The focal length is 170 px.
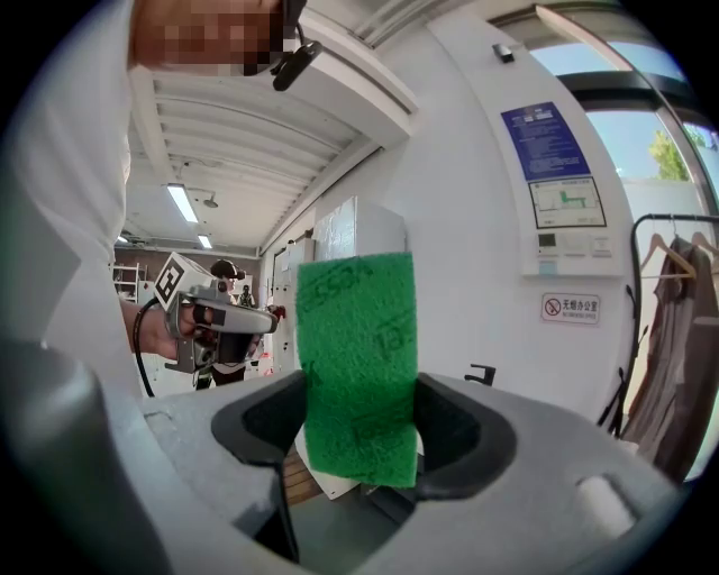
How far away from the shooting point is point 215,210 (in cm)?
242.2

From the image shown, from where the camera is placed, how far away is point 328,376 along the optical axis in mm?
87

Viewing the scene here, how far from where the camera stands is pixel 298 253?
44.80 inches

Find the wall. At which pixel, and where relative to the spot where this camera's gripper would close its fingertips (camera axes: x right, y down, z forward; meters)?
(461, 213), offset (0.530, -0.434, 0.648)

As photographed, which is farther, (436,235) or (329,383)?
(436,235)

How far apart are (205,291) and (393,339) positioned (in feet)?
0.792

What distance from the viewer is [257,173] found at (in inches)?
67.77

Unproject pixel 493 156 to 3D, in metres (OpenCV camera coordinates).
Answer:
(0.677, -0.662, 0.588)

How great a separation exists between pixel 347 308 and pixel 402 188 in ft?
4.030

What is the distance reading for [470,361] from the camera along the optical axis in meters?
0.688

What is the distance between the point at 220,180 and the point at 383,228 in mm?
2459

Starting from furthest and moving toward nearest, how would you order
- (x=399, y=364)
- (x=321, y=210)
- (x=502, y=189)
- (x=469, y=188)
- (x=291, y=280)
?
(x=321, y=210)
(x=291, y=280)
(x=469, y=188)
(x=502, y=189)
(x=399, y=364)

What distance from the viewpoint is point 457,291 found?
2.526ft

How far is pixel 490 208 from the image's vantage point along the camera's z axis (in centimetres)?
64.1

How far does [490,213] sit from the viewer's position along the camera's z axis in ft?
2.111

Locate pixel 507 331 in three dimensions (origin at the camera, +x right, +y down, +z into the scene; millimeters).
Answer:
(637, 190, 581)

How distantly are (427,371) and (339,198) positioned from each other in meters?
1.752

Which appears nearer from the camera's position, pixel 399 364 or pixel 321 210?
pixel 399 364
